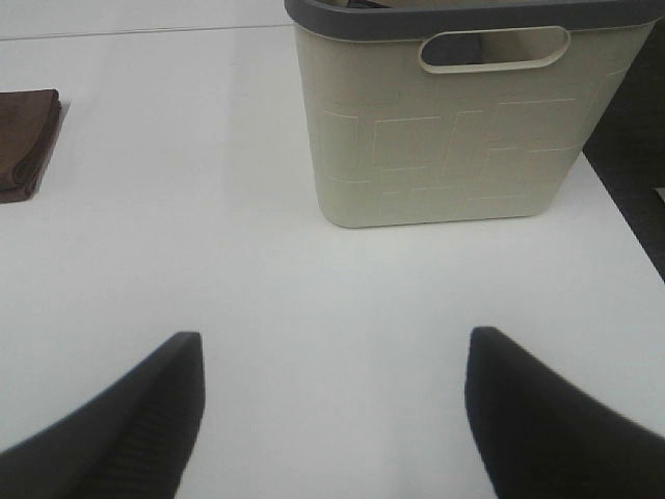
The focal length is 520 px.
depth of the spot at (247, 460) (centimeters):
34.1
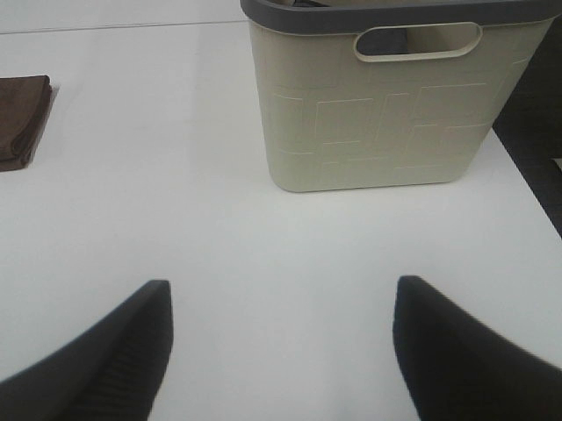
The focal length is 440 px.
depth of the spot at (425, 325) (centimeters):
10.0
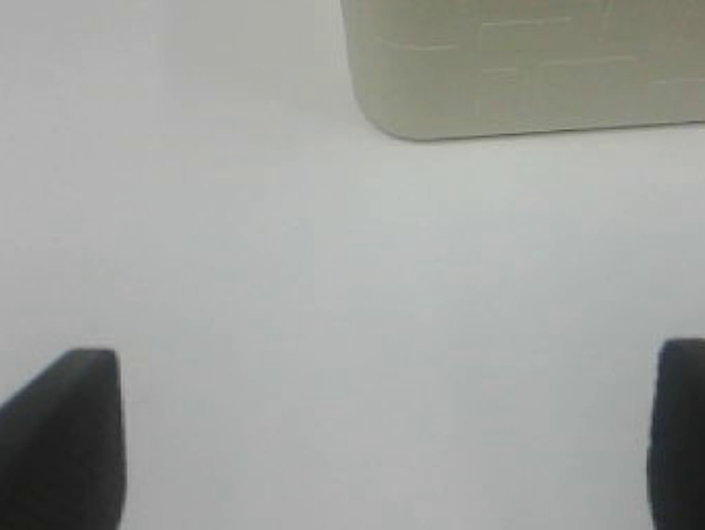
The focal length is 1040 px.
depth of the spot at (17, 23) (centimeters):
51.7
